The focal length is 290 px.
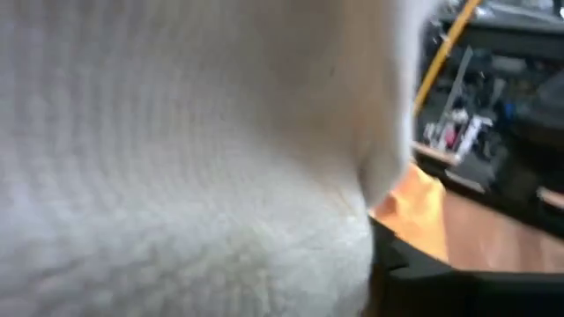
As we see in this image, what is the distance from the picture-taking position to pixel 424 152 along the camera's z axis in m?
0.504

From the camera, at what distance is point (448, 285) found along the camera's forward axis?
1.39 inches

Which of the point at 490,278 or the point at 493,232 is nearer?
the point at 490,278

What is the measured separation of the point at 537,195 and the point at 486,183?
2.22 inches

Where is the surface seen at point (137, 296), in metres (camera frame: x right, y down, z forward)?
(-0.019, 0.018, 0.037)

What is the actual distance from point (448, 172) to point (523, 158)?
95mm

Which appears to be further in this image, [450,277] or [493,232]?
[493,232]

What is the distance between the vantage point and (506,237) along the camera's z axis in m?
0.336

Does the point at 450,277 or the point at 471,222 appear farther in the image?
the point at 471,222

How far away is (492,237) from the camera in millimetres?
331

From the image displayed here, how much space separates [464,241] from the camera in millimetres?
316

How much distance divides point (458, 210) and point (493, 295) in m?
0.402

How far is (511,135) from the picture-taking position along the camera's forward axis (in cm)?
34.7

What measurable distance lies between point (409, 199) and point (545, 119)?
210mm

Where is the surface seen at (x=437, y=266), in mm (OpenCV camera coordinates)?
(31, 21, 58)

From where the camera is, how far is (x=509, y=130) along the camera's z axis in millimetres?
344

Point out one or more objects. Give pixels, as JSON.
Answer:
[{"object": "white towel", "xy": [176, 158]}]

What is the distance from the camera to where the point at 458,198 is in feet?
1.325
